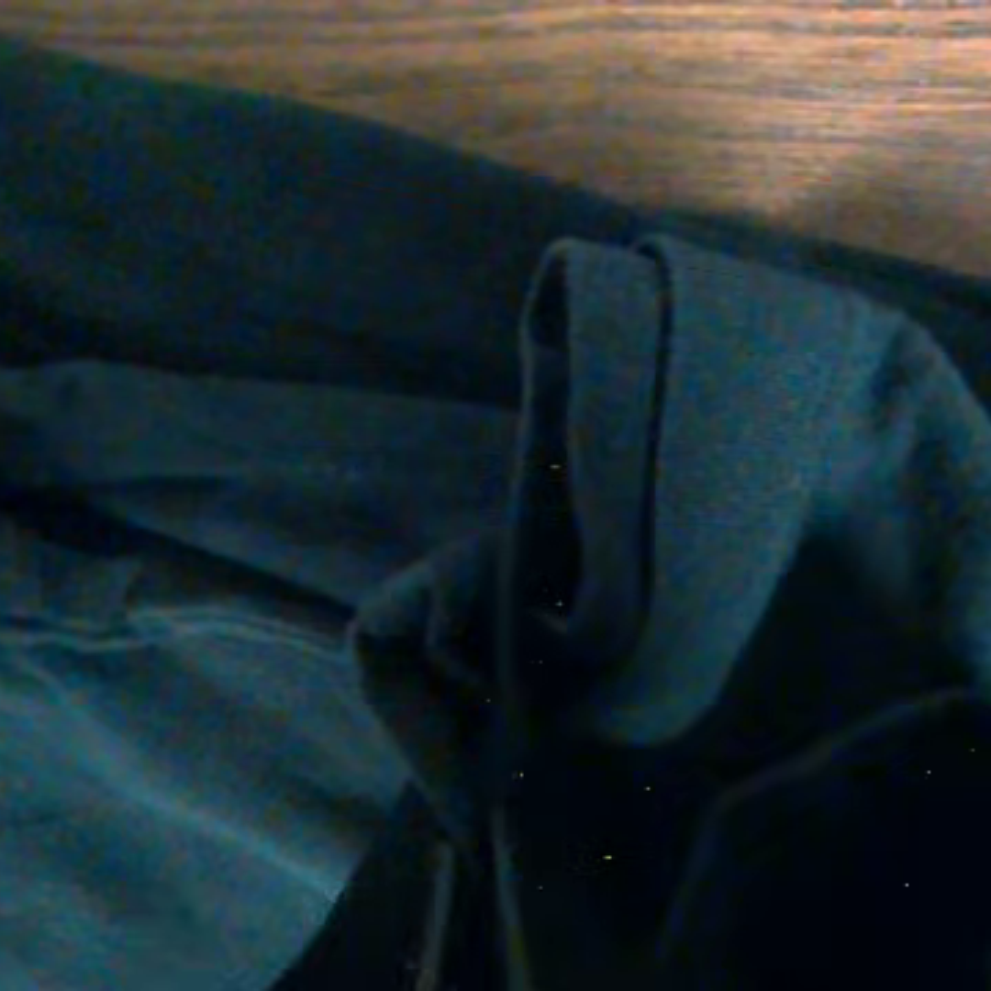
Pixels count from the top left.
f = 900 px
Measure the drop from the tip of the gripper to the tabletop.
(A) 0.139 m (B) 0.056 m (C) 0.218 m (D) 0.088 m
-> (B)
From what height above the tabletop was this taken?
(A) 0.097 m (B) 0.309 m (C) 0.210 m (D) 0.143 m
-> (D)
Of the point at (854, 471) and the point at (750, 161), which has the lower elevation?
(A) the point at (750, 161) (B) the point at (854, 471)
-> (A)
